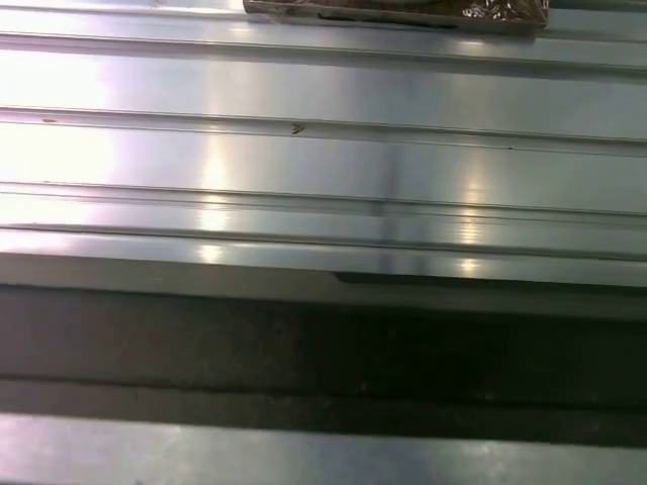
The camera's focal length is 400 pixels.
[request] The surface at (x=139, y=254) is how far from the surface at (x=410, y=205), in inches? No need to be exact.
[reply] roughly 6 inches
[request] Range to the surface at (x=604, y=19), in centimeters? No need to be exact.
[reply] roughly 21 centimeters
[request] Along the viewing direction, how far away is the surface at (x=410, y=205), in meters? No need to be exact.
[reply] roughly 0.22 meters
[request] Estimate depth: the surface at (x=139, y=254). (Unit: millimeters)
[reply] roughly 215 millimeters
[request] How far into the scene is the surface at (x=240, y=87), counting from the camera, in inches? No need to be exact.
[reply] roughly 8 inches
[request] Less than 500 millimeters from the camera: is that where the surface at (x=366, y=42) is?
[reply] yep
